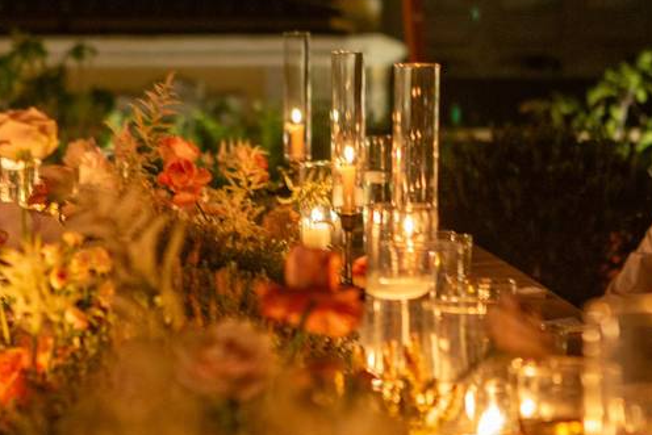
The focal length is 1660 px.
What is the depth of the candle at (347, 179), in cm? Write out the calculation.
Endpoints: (348, 144), (345, 214)
Real size: about 17.3 cm
Size in the image = sqrt((348 - 345)^2 + (214 - 144)^2) = 70 px
Distance = focal length * real size / size in the image = 1660 * 17.3 / 70 = 410.3 cm
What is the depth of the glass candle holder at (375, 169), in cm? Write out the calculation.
Endpoints: (378, 135), (376, 203)
Real size: about 17.0 cm
Size in the image = sqrt((378 - 376)^2 + (203 - 135)^2) = 68 px
Distance = focal length * real size / size in the image = 1660 * 17.0 / 68 = 415.0 cm
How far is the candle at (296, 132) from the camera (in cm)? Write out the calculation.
Endpoints: (295, 107), (297, 163)
Real size: about 15.9 cm
Size in the image = sqrt((297 - 295)^2 + (163 - 107)^2) = 56 px
Distance = focal length * real size / size in the image = 1660 * 15.9 / 56 = 471.3 cm
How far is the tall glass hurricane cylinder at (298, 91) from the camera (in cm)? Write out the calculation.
Endpoints: (297, 32), (297, 166)
Real size: about 37.7 cm
Size in the image = 166 - 32 = 134 px
Distance = focal length * real size / size in the image = 1660 * 37.7 / 134 = 467.0 cm
